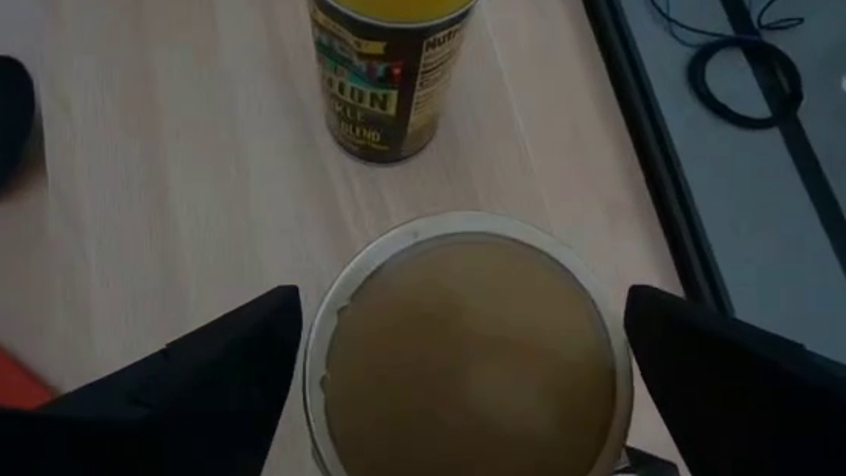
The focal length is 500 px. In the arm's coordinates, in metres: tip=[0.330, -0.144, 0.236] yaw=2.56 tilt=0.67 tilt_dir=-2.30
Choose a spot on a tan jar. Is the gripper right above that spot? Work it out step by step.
Tan jar: pixel (467, 357)
Spot straight below the gripper: (465, 307)
Gap right in the image ≈ -0.001 m
Gap up in the image ≈ -0.011 m
Image right, in the arm's axes = (cos(yaw), sin(yaw)) = (cos(2.56), sin(2.56)) = (-0.836, 0.549)
Image up, in the arm's axes = (-sin(yaw), cos(yaw)) = (-0.549, -0.836)
Move = gap right * image right + gap up * image up = -0.001 * (-0.836, 0.549) + (-0.011) * (-0.549, -0.836) = (0.007, 0.009) m
Target = tip + move = (0.330, -0.144) + (0.007, 0.009) = (0.337, -0.135) m
Distance to move = sqrt(0.007^2 + 0.009^2) = 0.011 m
Lined up (within 0.02 m)? 0.011 < 0.02, so yes
